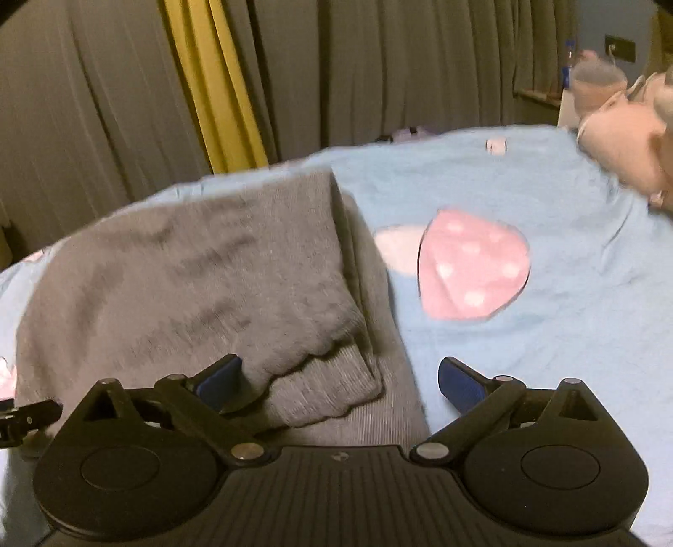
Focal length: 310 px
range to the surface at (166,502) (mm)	37
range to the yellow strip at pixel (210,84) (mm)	825
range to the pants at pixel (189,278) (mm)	182
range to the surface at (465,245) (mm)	252
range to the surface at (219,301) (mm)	158
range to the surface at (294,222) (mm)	177
